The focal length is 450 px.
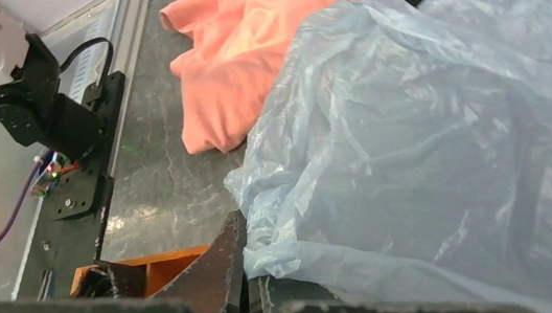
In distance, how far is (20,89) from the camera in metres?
0.420

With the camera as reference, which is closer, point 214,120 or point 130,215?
point 214,120

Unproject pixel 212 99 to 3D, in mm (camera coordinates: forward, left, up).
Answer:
(412, 58, 51)

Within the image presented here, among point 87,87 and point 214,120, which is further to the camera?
point 87,87

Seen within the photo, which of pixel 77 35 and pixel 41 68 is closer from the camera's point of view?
pixel 41 68

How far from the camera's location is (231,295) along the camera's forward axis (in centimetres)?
7.9

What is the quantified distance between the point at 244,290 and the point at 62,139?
46.2 cm

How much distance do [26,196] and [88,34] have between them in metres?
0.273

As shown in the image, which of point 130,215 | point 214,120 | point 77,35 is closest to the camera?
point 214,120

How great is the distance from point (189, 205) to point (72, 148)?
180 mm

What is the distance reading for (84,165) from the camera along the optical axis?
51.1 cm

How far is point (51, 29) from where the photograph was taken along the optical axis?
780 mm

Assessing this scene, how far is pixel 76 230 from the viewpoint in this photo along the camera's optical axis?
477 millimetres

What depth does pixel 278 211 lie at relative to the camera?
0.428ft

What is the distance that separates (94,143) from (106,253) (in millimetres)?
138

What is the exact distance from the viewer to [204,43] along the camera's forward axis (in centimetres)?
47.0

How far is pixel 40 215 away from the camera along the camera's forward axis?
523 millimetres

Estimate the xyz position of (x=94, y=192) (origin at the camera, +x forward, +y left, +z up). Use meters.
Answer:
(0.480, 0.197, -0.039)

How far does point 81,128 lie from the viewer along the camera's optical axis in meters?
0.499

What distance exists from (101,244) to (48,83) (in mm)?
175

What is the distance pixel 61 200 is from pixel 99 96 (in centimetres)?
13.9

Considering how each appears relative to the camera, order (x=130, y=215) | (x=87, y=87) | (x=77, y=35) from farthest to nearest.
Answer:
(x=77, y=35) > (x=87, y=87) > (x=130, y=215)

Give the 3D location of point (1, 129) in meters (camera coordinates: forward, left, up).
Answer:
(0.704, 0.443, 0.044)
